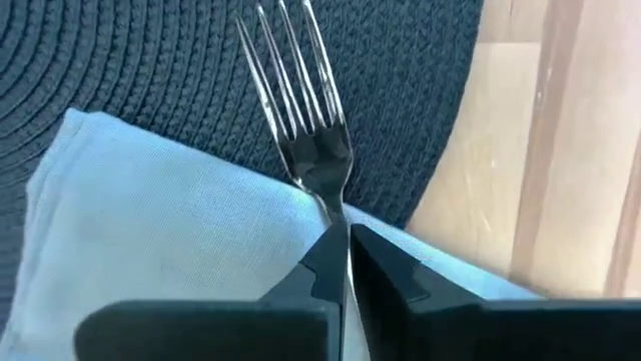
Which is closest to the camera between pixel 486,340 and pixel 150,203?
Pixel 486,340 is the nearer one.
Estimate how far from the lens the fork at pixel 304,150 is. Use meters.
Depth: 0.106 m.
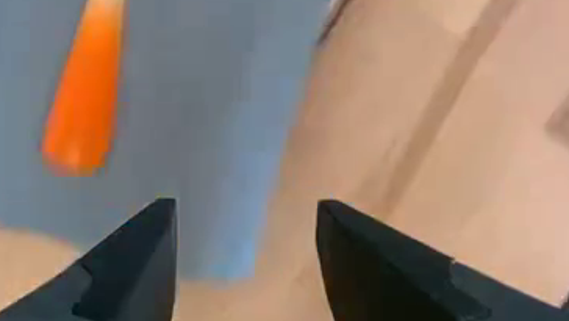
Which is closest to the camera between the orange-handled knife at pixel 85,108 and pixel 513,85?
The orange-handled knife at pixel 85,108 is the nearer one.
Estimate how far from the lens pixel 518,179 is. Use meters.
Depth: 0.206 m.
